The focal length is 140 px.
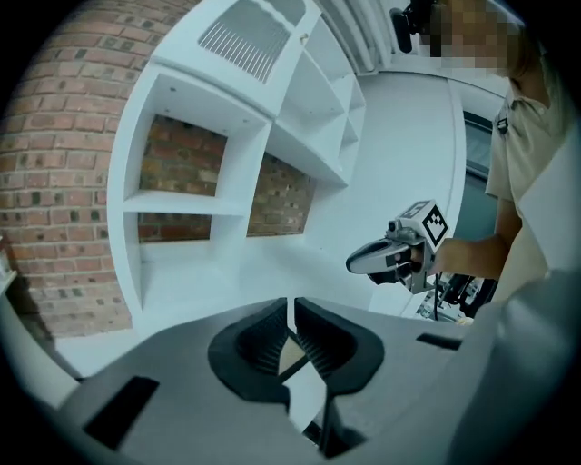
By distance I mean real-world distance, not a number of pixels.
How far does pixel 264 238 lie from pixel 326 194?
0.538 metres

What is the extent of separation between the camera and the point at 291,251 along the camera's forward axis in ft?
2.900

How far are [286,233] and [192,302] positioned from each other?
31.82 inches

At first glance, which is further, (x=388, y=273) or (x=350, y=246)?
(x=350, y=246)

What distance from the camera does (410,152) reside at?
2.404 feet

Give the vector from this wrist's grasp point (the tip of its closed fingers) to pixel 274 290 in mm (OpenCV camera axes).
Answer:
(-71, 155, 352)

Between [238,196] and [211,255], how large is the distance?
0.958 feet

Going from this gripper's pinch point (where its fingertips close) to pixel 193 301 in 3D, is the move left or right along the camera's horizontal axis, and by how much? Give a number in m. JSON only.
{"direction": "left", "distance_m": 0.269}

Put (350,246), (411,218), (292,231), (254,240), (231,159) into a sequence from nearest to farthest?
(411,218) < (231,159) < (254,240) < (350,246) < (292,231)

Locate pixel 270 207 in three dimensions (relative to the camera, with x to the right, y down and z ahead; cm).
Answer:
(-13.7, -14.7, 82.9)

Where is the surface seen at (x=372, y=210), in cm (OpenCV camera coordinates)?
(52.8, -14.0, 82.4)

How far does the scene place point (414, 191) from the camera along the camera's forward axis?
73.9 cm

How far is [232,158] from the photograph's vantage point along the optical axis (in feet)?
1.231

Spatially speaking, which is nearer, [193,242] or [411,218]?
[411,218]

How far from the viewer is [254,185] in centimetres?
32.9

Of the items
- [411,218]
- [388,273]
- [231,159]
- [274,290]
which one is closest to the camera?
[411,218]

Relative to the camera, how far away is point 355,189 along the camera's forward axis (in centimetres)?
84.9

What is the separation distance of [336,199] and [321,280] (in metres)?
0.564

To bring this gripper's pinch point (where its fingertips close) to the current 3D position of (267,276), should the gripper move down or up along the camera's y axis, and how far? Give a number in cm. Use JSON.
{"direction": "down", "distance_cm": 12.8}

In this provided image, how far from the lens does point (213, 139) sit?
0.448m

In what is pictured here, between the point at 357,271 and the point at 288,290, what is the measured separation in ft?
1.117

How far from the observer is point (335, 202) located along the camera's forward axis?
92.0 cm

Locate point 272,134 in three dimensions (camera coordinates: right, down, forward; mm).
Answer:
(-63, -309, 384)

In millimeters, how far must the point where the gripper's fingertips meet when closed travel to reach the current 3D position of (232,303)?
329

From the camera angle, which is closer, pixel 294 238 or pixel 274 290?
pixel 274 290

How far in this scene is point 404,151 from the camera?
2.447ft

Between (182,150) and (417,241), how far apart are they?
707mm
